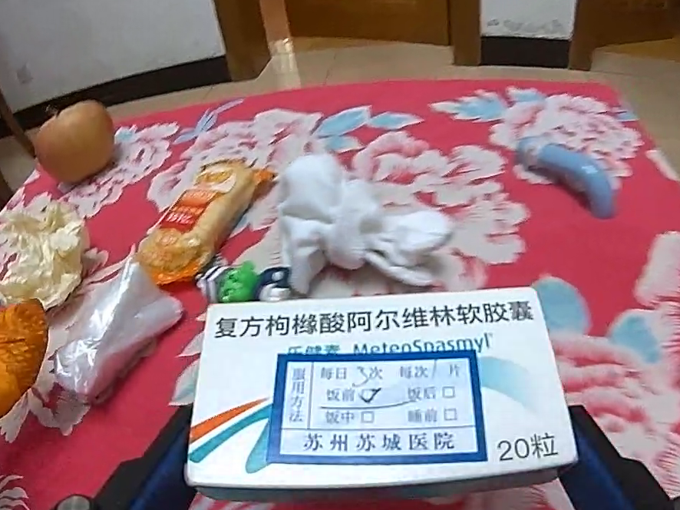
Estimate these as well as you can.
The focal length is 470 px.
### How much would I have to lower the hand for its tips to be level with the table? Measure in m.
approx. 0.049 m

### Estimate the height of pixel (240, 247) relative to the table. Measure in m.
approx. 0.000 m

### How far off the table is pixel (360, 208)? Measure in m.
approx. 0.036 m

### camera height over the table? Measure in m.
approx. 0.169 m

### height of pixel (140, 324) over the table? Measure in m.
approx. 0.017 m

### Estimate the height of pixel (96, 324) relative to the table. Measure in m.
approx. 0.030 m

